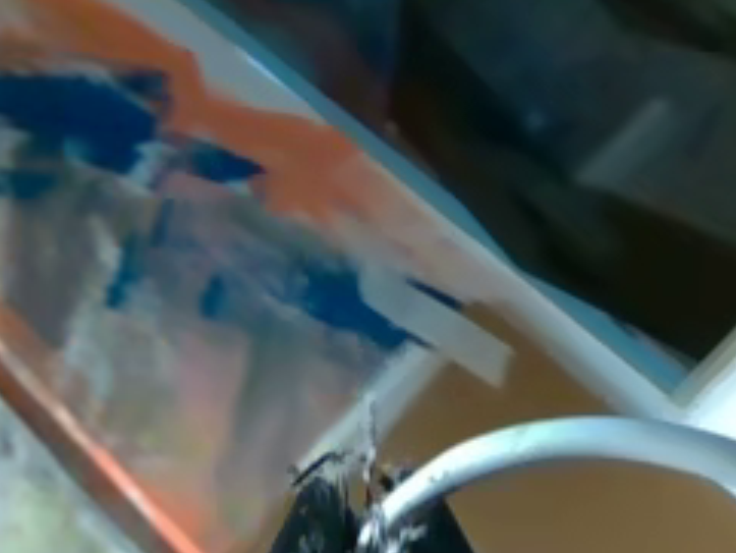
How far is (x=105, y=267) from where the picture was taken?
112.2cm

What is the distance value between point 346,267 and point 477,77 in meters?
0.266

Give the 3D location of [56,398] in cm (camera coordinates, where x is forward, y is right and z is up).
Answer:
(105.1, -32.9, -12.8)

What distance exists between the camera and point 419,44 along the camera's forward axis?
1047 mm

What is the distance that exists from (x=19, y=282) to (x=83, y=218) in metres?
0.104

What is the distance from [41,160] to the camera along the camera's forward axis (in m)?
1.182

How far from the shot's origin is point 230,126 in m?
1.216

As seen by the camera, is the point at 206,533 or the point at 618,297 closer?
the point at 206,533

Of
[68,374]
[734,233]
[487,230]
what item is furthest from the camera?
[487,230]

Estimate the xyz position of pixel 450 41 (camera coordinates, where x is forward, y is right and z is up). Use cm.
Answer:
(101.0, 8.5, 24.3)

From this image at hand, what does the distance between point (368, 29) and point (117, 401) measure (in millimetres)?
589

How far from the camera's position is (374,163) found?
1.203m

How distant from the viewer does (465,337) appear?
1.104 m

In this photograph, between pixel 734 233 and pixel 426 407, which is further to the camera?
pixel 426 407

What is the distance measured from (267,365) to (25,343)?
26.3cm

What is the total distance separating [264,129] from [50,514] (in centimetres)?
50.9

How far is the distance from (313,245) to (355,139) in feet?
0.521

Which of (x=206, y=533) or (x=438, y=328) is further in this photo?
(x=438, y=328)

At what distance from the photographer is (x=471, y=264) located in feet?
3.763

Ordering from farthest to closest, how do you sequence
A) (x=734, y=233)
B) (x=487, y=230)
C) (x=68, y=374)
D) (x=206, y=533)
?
1. (x=487, y=230)
2. (x=68, y=374)
3. (x=206, y=533)
4. (x=734, y=233)

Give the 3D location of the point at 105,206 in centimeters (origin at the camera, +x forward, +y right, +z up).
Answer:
(115.7, -30.9, 8.4)

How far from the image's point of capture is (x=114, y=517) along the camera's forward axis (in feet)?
3.278

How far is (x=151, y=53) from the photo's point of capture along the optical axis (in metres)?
1.263
